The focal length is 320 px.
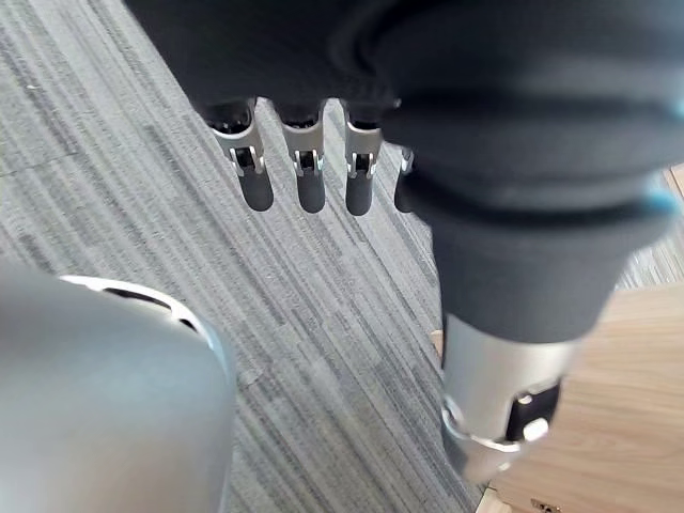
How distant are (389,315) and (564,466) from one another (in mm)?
446

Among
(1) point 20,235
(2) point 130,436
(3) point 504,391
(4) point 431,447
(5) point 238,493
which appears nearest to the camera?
(3) point 504,391

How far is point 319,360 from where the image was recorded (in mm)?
654

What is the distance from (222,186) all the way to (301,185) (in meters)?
0.517

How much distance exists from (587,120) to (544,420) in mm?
63

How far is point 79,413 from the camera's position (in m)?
0.127

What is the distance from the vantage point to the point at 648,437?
0.491 metres

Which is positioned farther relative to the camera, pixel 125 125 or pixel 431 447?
pixel 431 447

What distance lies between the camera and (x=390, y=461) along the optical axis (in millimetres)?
694

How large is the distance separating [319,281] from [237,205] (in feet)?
0.731

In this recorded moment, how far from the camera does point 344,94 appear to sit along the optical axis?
6.5cm

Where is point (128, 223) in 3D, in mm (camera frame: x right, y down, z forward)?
(-359, -67, 524)

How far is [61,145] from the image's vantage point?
49.8 cm

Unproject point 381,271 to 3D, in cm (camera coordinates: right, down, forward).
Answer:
(7.4, 1.6, 79.1)

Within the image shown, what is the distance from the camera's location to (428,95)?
48mm

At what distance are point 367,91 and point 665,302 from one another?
56.8 centimetres

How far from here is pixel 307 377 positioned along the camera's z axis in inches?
24.92

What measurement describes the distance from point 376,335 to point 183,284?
0.417 meters

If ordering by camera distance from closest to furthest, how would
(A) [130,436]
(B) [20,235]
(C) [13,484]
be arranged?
(C) [13,484]
(A) [130,436]
(B) [20,235]

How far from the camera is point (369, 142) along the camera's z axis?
0.435 ft

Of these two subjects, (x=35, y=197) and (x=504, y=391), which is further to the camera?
(x=35, y=197)

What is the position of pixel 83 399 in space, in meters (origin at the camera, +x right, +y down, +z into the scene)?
(-0.108, 0.054, 0.130)

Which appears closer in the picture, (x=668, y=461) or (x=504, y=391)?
(x=504, y=391)
